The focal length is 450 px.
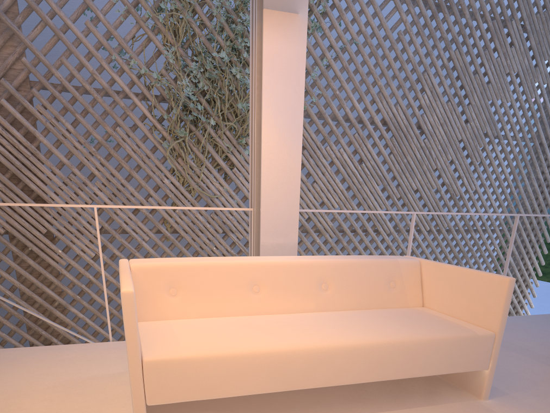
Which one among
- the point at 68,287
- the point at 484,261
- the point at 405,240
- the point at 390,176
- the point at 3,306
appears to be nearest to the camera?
the point at 3,306

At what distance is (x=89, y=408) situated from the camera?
107 centimetres

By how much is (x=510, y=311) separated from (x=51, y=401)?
15.5 feet

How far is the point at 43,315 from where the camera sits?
2.84 m

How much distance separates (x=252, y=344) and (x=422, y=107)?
133 inches

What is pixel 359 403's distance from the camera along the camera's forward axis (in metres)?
1.14

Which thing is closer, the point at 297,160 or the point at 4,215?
the point at 297,160

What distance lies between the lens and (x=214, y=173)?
3304 mm

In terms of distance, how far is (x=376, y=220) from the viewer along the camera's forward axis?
387 centimetres

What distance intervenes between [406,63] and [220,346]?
3.44 m

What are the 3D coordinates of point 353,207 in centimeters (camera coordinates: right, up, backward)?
(62, -1, -378)

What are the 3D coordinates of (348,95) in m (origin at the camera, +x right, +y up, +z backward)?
(0.52, 0.72, -3.72)

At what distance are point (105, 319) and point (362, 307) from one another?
2.16m

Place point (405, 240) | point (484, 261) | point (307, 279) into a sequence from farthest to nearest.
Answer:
point (484, 261) > point (405, 240) > point (307, 279)

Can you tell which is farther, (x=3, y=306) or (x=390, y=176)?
(x=390, y=176)

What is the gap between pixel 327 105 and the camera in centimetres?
371

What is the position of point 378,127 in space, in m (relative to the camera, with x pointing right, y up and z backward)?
(0.77, 0.54, -3.85)

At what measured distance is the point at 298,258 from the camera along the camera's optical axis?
144 centimetres

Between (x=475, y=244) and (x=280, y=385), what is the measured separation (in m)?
3.86

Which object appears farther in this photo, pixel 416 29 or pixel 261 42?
pixel 416 29

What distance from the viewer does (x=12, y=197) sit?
9.19ft

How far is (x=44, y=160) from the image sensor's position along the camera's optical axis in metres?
2.88

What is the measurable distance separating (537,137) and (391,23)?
1.76m
